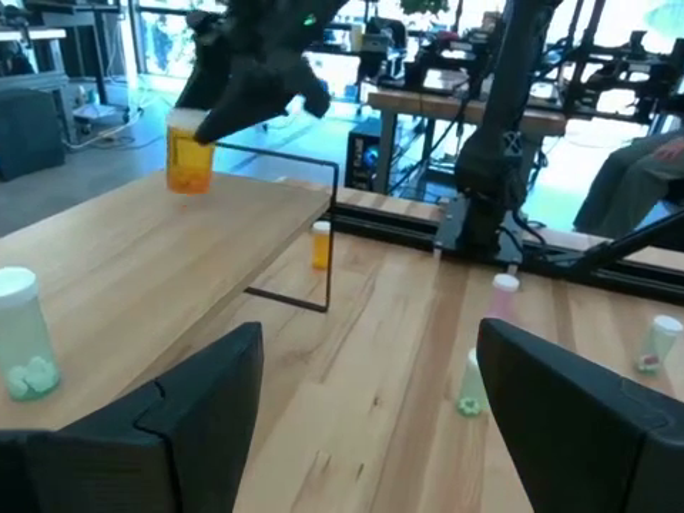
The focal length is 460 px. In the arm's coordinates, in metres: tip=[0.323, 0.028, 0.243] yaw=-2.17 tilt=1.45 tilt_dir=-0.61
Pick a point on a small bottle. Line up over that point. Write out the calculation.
Small bottle: pixel (2, 291)
Spot straight below the gripper: below the image
Error right in the image ≈ -0.152 m
Error up in the image ≈ 0.086 m
Image right, in the arm's axes = (cos(yaw), sin(yaw)) = (cos(-2.17), sin(-2.17)) = (-0.564, -0.826)
Image up, in the arm's axes = (-sin(yaw), cos(yaw)) = (0.826, -0.564)
Move = error right × image right + error up × image up = -0.152 × (-0.564, -0.826) + 0.086 × (0.826, -0.564) = (0.157, 0.077) m
Goal = tip + move = (0.323, 0.028) + (0.157, 0.077) = (0.480, 0.105) m
Length of the move = √(0.157² + 0.077²) = 0.175 m
Already lined up (within 0.02 m)? 0.175 ≥ 0.02, so no
